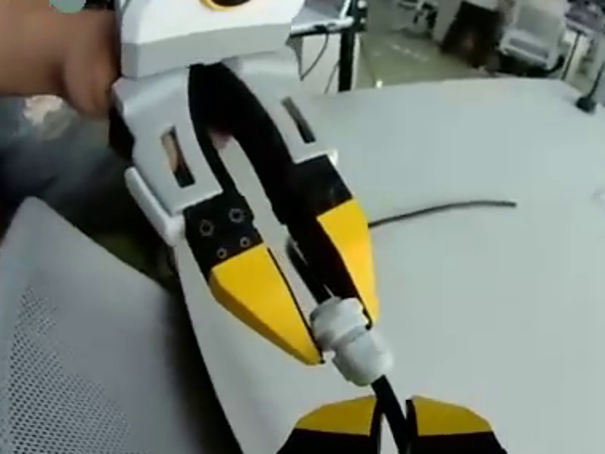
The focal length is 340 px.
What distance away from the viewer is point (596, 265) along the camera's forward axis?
0.29 meters

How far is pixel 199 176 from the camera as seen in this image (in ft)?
0.38

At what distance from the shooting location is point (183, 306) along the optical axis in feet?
1.11

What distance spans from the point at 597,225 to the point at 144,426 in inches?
22.77

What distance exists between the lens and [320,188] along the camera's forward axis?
0.427 ft

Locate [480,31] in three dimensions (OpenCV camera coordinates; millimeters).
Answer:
(1638, -1995, 2600)

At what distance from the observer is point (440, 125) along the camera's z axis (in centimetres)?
52.6

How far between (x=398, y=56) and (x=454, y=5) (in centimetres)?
100.9

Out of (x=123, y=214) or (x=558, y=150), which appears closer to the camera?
(x=558, y=150)

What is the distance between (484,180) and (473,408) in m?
0.32

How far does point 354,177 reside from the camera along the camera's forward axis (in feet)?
1.40

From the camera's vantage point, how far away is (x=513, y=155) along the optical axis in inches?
18.23

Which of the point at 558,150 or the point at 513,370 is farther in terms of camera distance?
the point at 558,150

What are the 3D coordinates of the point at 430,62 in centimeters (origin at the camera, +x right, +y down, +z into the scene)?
(119.6, -166.1, 290.6)

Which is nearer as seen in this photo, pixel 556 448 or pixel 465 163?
pixel 556 448

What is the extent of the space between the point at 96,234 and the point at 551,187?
0.87 meters

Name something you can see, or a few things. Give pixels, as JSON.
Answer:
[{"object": "black cable", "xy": [390, 405]}]

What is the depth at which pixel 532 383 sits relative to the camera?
21.6cm
